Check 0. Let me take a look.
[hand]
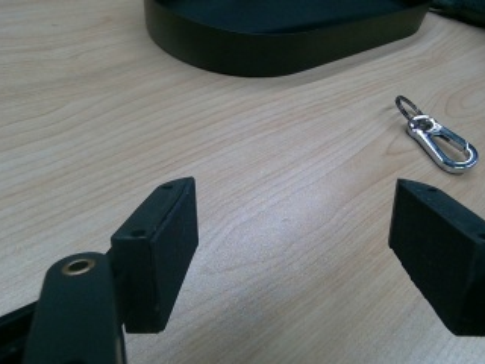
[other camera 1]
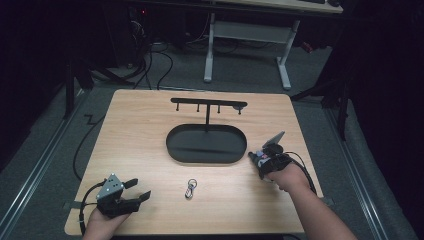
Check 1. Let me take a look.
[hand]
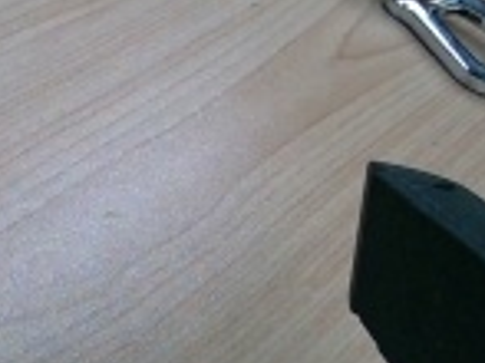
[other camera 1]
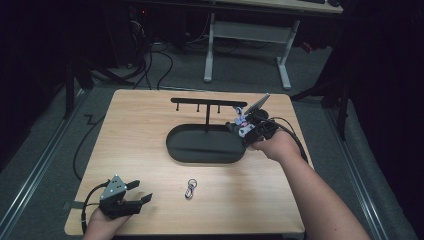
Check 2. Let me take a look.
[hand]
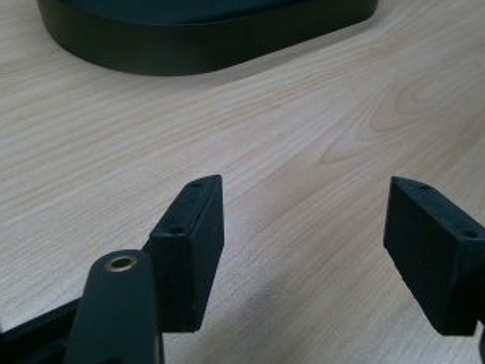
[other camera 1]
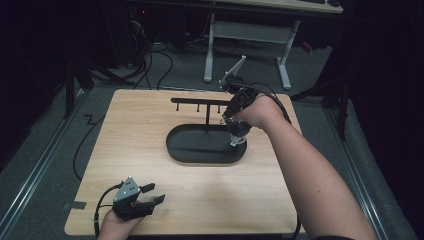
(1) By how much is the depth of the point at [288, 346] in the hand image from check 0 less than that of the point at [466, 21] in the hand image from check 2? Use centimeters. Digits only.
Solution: 20.0
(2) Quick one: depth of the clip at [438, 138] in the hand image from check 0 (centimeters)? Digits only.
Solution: 20.7
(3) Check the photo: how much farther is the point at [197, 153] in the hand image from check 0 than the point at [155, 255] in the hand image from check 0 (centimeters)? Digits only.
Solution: 10.8
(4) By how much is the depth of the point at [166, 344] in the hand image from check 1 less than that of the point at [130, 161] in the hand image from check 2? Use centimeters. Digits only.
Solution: 3.2
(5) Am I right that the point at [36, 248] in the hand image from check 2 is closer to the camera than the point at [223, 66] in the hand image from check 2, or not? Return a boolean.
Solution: True
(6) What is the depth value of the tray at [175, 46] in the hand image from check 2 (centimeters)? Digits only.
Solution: 19.6
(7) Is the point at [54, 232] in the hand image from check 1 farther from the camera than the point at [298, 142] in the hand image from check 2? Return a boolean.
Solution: False
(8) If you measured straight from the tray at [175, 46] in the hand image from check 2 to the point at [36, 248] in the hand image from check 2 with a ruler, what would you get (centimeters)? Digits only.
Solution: 12.4
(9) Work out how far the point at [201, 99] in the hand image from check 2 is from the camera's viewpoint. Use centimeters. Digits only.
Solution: 19.9
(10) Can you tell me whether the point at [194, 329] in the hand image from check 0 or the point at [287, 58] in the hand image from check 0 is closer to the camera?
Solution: point at [194, 329] in the hand image from check 0
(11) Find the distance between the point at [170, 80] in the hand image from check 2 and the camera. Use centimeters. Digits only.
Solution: 20.7
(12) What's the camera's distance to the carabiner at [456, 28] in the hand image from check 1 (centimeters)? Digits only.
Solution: 22.2
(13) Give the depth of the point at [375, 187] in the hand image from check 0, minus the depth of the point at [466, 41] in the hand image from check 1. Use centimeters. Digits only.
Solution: -4.5
